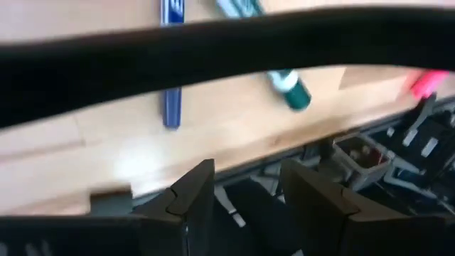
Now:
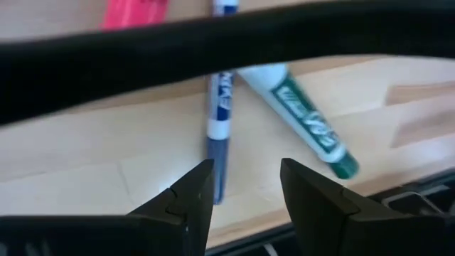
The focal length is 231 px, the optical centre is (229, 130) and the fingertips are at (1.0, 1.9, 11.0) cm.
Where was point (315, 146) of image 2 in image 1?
[273, 73]
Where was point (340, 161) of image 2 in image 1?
[294, 88]
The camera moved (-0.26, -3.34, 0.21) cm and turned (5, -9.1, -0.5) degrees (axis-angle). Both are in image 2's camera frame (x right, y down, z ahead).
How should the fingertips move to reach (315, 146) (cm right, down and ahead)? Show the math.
Match in image 1: (273, 73)
Lens distortion: small
Without the rotation = (273, 73) rotated by (-5, 9.1, 0.5) degrees = (312, 93)
Shift in y = 93 - 146 = -53 px
Pixels from centre = 93 - 130 = -37 px
Depth = (focal length * move down - pixels from centre * move ahead) / shift = (231 * (-3.34) - (-37) * 0.21) / (-53) = (-771.54 - (-7.77)) / (-53) = -763.77 / (-53) = 14.4 cm
Right of the camera = (x - centre x) * depth / focal length = (315 - 229) * 14.4 / 231 = 5.4 cm
Down from the camera = (y - centre y) * depth / focal length = (146 - 130) * 14.4 / 231 = 1.0 cm
From the fingertips = (right, down, depth) - fingertips = (5.4, 1.0, 14.4) - (1.0, 1.9, 11.0) = (4.4, -0.9, 3.4) cm
Would closing now pinch that exact spot? no
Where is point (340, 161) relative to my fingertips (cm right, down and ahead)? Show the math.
Match in image 1: (294, 88)
Lens distortion: small
Without the rotation = (294, 88) rotated by (-5, 9.1, 0.5) degrees = (335, 107)
Shift in y = 107 - 161 = -54 px
Pixels from centre = 107 - 130 = -23 px
Depth = (focal length * move down - pixels from centre * move ahead) / shift = (231 * (-3.34) - (-23) * 0.21) / (-54) = (-771.54 - (-4.83)) / (-54) = -766.71 / (-54) = 14.2 cm
Right of the camera = (x - centre x) * depth / focal length = (340 - 229) * 14.2 / 231 = 6.8 cm
Down from the camera = (y - centre y) * depth / focal length = (161 - 130) * 14.2 / 231 = 1.9 cm
From the fingertips = (right, down, depth) - fingertips = (6.8, 1.9, 14.2) - (1.0, 1.9, 11.0) = (5.8, 0.0, 3.2) cm
Would closing now pinch that exact spot? no
